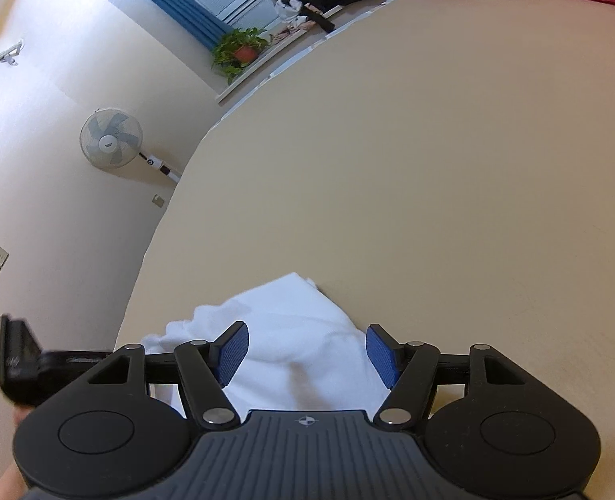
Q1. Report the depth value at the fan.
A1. 142.0cm

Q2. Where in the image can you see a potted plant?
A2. 240,50

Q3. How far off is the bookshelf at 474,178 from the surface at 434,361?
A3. not found

